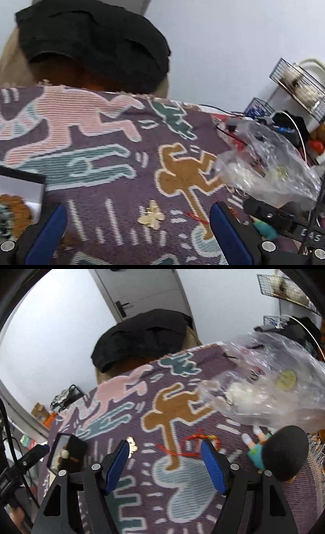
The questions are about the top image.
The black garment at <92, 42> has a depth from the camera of 0.494 meters.
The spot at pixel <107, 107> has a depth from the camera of 0.373 meters.
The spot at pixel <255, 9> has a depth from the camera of 0.815 meters.
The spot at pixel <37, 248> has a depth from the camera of 0.063 meters.
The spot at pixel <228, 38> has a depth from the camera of 0.965 meters.
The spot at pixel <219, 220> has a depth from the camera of 0.101 meters.
